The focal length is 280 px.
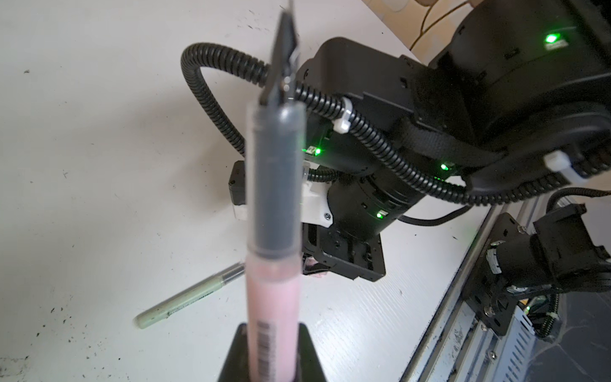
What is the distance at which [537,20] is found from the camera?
145 millimetres

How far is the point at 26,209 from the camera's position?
9.49 inches

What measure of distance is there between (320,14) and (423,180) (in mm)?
520

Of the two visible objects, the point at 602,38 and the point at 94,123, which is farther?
the point at 94,123

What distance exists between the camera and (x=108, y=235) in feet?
0.86

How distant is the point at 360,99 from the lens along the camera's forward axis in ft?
0.44

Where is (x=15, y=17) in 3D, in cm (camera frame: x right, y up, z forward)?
(-36.1, 20.2, 30.1)

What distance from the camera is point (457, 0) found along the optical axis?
1.990 ft

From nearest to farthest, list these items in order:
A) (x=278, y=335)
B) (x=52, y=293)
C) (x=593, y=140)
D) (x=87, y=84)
(x=278, y=335) < (x=593, y=140) < (x=52, y=293) < (x=87, y=84)

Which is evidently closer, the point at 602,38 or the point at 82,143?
the point at 602,38

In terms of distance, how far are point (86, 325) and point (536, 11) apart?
1.214ft

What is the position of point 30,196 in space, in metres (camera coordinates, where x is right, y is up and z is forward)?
(-0.270, -0.005, 0.245)

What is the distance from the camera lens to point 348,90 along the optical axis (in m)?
0.13

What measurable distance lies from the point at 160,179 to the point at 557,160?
0.32 m

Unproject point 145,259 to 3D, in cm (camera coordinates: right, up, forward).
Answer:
(-16.3, -6.4, 27.1)

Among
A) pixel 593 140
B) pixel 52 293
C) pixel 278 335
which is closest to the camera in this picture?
pixel 278 335

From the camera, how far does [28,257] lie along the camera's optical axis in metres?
0.23

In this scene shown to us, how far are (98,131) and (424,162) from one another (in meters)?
0.33

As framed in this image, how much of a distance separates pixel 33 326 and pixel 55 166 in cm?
14.2

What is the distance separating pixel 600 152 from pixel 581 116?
0.02 meters

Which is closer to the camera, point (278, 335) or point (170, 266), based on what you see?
point (278, 335)

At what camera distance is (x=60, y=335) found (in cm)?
22.2

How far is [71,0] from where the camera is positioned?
34.3 cm
